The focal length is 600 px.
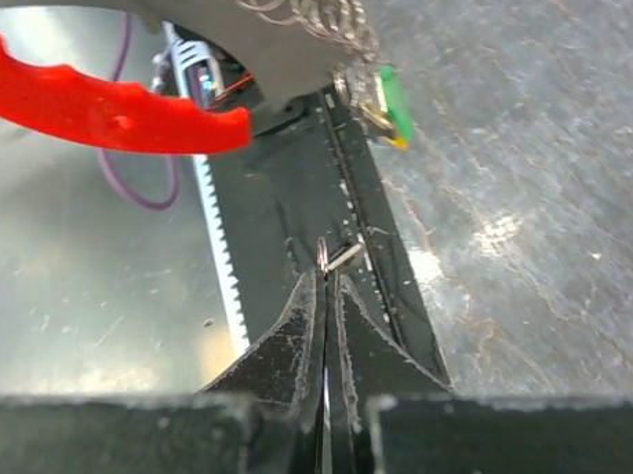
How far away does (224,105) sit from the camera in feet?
1.793

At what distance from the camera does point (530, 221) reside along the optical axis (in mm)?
427

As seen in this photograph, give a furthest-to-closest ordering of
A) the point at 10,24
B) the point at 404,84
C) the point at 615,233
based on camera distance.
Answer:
1. the point at 10,24
2. the point at 404,84
3. the point at 615,233

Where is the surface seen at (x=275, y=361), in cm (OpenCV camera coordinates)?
(-0.6, 1.9, 9.1)

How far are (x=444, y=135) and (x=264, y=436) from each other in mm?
450

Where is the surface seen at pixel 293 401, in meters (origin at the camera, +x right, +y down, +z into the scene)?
(-0.003, 0.021, 0.076)

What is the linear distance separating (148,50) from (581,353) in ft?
1.608

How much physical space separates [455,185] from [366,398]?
0.397m

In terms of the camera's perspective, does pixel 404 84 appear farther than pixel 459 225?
Yes

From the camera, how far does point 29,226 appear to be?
60.3 centimetres

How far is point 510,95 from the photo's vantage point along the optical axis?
17.90 inches

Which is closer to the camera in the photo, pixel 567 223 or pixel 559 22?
pixel 567 223

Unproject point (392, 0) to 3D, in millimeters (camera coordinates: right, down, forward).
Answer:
(68, -210, 516)

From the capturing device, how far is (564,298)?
406mm

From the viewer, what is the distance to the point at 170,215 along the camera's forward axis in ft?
1.780

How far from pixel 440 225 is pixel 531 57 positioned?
0.498 feet

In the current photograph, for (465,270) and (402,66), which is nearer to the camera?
(465,270)

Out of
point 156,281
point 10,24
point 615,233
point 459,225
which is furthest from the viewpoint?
point 10,24

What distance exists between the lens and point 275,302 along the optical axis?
1.582ft

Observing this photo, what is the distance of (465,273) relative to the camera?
43.5cm

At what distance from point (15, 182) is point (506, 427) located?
681mm

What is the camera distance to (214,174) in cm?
53.4

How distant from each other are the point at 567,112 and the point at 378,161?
0.488ft
